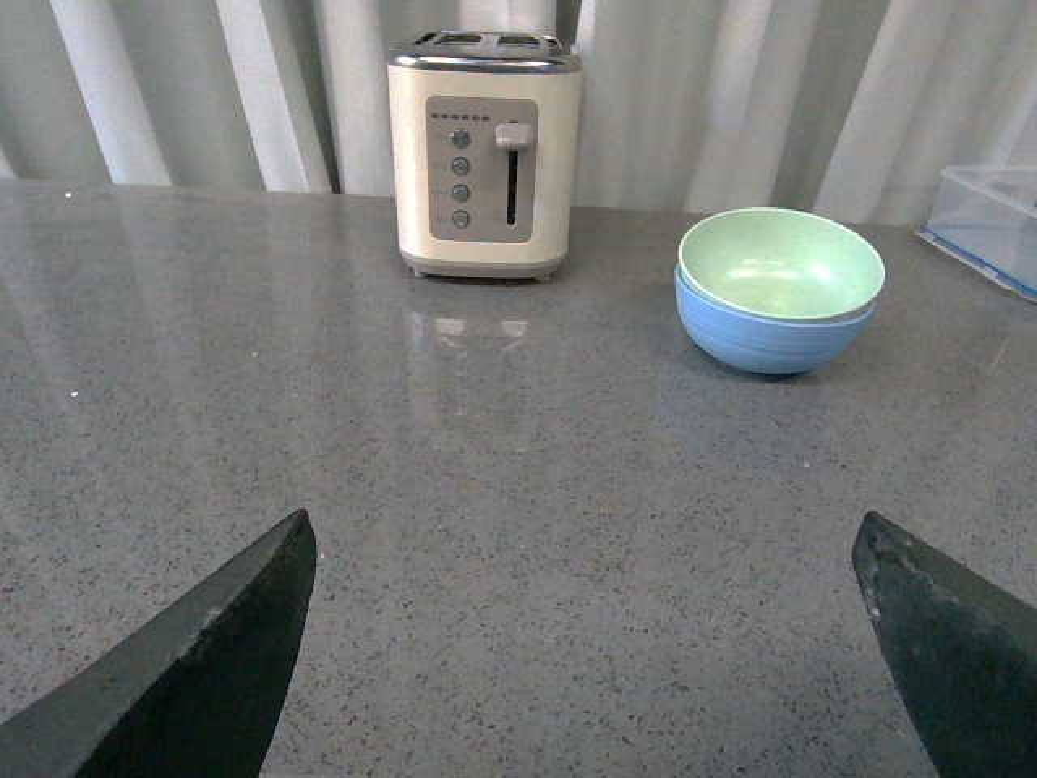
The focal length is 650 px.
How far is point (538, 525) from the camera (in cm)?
32.2
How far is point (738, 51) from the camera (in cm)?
66.8
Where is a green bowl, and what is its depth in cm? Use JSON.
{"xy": [775, 263], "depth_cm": 49.4}
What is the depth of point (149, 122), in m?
0.76
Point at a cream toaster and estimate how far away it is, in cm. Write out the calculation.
Position in the image: (483, 104)
Edge pixels: (394, 151), (573, 158)
Size in the image = sqrt((573 - 394)**2 + (158 - 151)**2) = 179 px
True size ~ 14.2 cm
Distance = focal length * true size / size in the image = 650 * 14.2 / 179 = 51.6 cm
